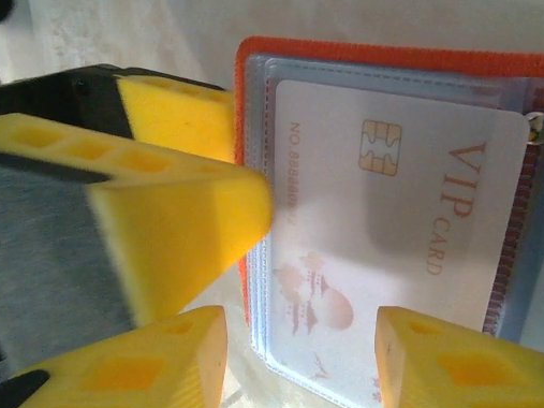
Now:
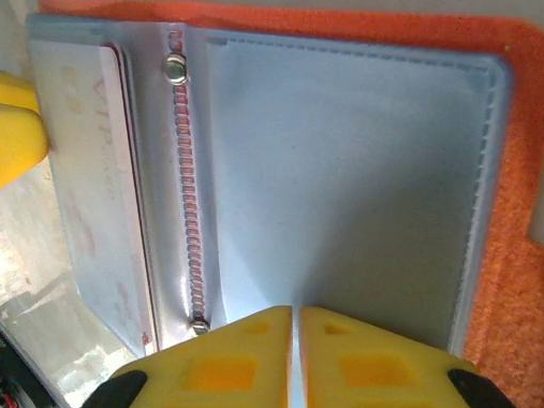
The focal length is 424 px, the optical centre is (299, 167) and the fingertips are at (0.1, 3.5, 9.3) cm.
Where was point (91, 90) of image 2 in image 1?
[443, 155]
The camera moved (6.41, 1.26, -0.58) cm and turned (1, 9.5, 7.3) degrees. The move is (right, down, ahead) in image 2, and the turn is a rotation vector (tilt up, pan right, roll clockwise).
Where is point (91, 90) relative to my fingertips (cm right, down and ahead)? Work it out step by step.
Same point in image 1: (443, 155)
Lens distortion: small
Without the rotation = (443, 155) rotated by (-1, -9.5, -7.3) degrees = (366, 150)
Shift in x = 366 − 91 = 275 px
Pixels from centre = 366 − 299 = 67 px
Depth = (focal length × move right − pixels from centre × move ahead) ÷ shift = (424 × 6.41 − 67 × (-0.58)) ÷ 275 = (2717.84 − (-38.86)) ÷ 275 = 2756.7 ÷ 275 = 10.0 cm
Right of the camera = (x − centre x) × depth ÷ focal length = (91 − 299) × 10.0 ÷ 424 = -4.9 cm
Down from the camera = (y − centre y) × depth ÷ focal length = (90 − 167) × 10.0 ÷ 424 = -1.8 cm
Offset = (right, down, depth) − fingertips = (-4.9, -1.8, 10.0) − (0.1, 3.5, 9.3) = (-5.0, -5.3, 0.7) cm
Between the fingers? no
